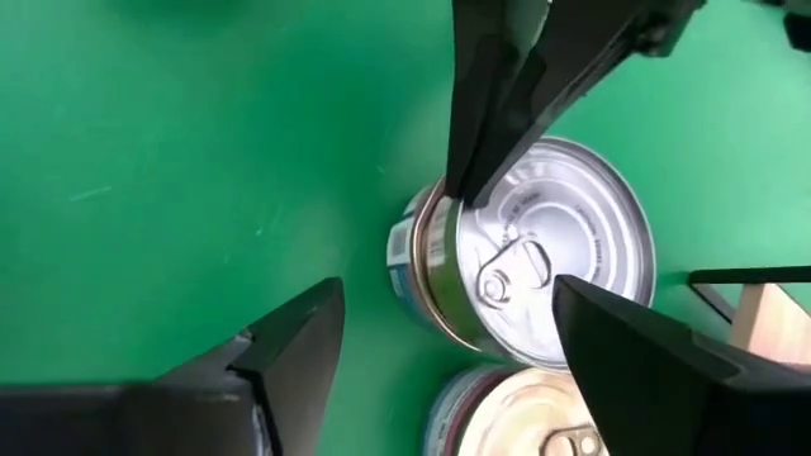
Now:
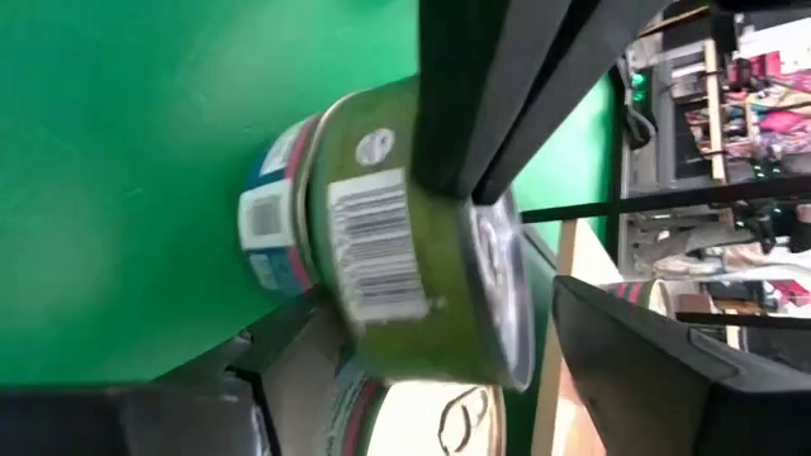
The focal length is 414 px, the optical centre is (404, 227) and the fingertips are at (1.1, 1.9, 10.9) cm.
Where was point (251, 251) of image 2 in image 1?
[390, 267]
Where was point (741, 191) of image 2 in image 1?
out of view
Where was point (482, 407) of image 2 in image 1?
[593, 447]
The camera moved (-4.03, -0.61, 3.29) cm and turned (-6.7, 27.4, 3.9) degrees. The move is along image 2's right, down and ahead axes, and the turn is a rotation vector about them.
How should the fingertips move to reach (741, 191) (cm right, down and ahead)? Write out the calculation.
Same point in image 1: out of view, so can't triangulate
Depth ~ 22.3 cm
Right of the camera ~ 18.4 cm
Down from the camera ~ -1.9 cm
Offset = (right, down, depth) - fingertips = (18.4, -1.9, 22.3) - (1.1, 1.9, 10.9) = (17.3, -3.8, 11.4) cm
Between the fingers? no
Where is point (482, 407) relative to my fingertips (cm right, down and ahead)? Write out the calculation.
Same point in image 1: (593, 447)
Lens distortion: small
Without the rotation = (593, 447) rotated by (6.7, -27.4, -3.9) degrees = (390, 366)
Shift in x = 390 - 482 = -92 px
Pixels from centre = 390 - 404 = -14 px
Depth = (focal length * move right - pixels from centre * move ahead) / shift = (414 * (-4.03) - (-14) * 3.29) / (-92) = (-1668.42 - (-46.06)) / (-92) = -1622.36 / (-92) = 17.6 cm
Right of the camera = (x - centre x) * depth / focal length = (482 - 404) * 17.6 / 414 = 3.3 cm
Down from the camera = (y - centre y) * depth / focal length = (407 - 227) * 17.6 / 414 = 7.7 cm
Offset = (right, down, depth) - fingertips = (3.3, 7.7, 17.6) - (1.1, 1.9, 10.9) = (2.2, 5.8, 6.7) cm
Between the fingers? no
